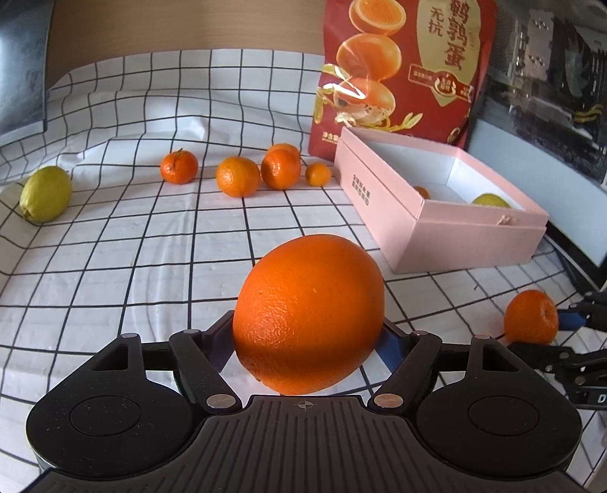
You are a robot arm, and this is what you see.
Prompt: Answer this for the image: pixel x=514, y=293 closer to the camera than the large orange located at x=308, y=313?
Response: No.

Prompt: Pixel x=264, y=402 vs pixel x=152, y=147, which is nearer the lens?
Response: pixel x=264, y=402

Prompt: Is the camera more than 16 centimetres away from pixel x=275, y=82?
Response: Yes.

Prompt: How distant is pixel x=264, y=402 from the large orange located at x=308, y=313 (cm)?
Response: 4.3

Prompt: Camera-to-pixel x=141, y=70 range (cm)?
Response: 31.1

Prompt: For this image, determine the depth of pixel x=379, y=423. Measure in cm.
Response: 5.1

